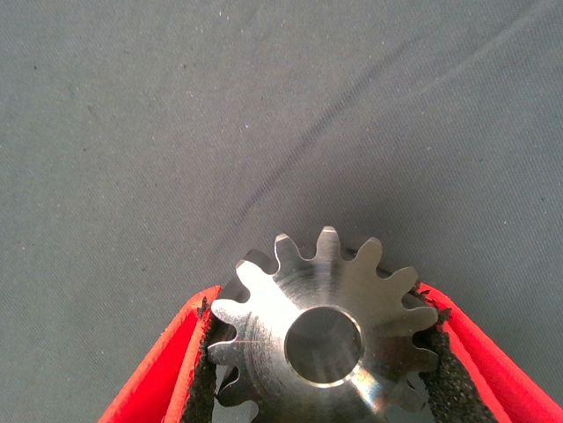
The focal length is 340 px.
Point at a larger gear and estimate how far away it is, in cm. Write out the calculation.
Location: (325, 340)
Edge pixels: (230, 324), (432, 324)
Span in pixels = 432 - 230 = 202 px
Real span: about 4.3 cm
Depth = focal length * real span / span in pixels = 340 * 4.3 / 202 = 7.2 cm
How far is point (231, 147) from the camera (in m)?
0.14
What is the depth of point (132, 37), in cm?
13.4
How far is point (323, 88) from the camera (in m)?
0.14
